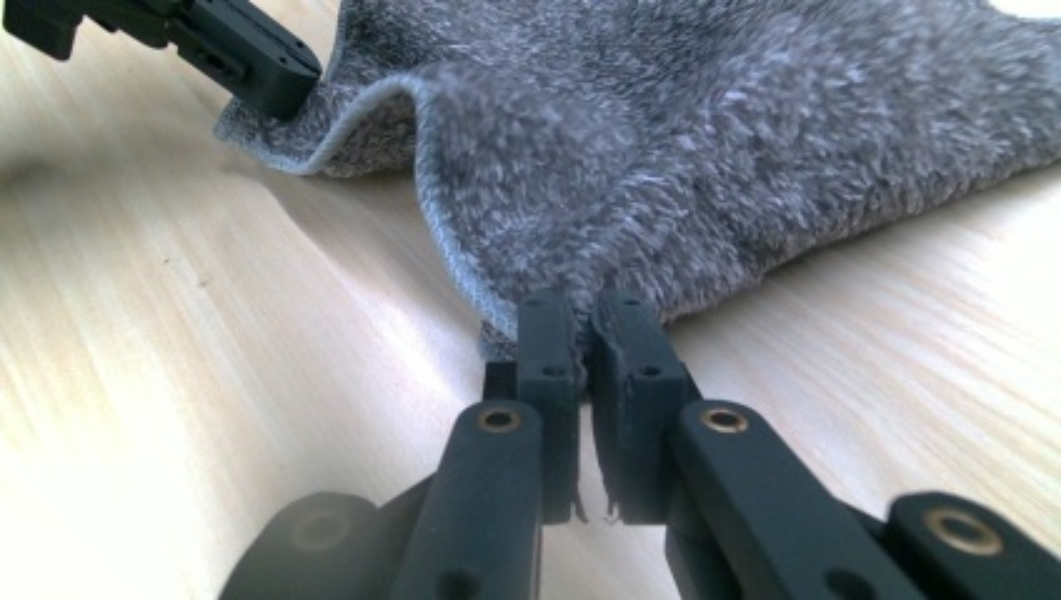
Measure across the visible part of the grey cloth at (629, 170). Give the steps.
Real span: about 25.1 cm
Edges: (286, 170), (1019, 170)
Span in pixels = 1019 - 286 = 733 px
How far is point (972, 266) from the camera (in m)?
0.17
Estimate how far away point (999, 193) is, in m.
0.18
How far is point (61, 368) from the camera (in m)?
0.18
